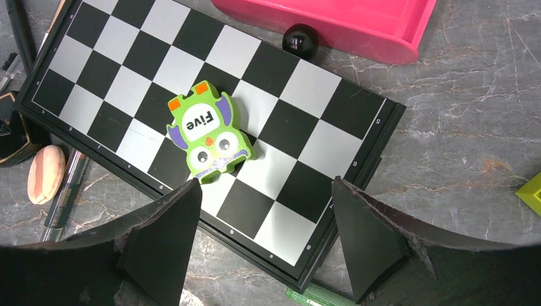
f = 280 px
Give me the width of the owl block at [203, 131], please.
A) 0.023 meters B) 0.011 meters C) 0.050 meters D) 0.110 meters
C
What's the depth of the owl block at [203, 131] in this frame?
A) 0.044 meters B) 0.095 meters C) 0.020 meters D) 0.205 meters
D
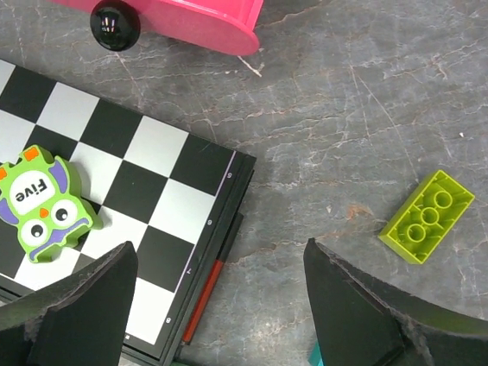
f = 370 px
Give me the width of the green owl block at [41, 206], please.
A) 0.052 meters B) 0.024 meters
A
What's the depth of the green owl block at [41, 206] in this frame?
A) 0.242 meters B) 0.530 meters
A
